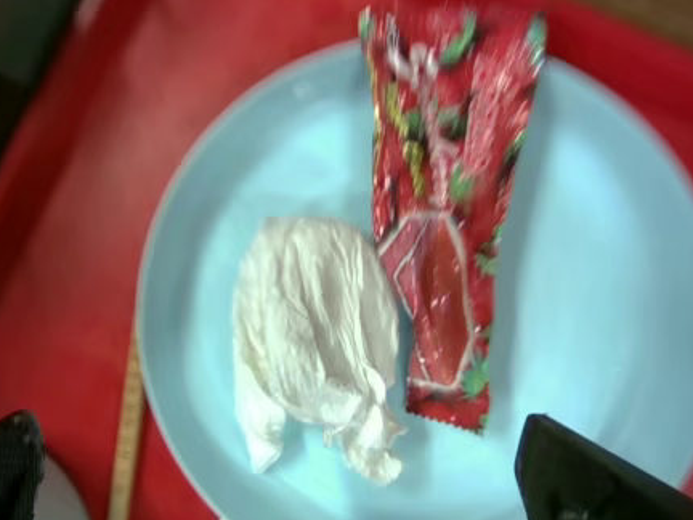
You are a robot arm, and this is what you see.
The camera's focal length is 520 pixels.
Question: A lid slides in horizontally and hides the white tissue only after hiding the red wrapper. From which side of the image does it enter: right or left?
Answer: Right.

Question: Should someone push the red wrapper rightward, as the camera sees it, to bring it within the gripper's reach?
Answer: No.

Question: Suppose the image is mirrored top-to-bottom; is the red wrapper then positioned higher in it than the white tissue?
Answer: No.

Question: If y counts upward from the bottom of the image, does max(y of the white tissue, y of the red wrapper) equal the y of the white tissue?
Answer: No.

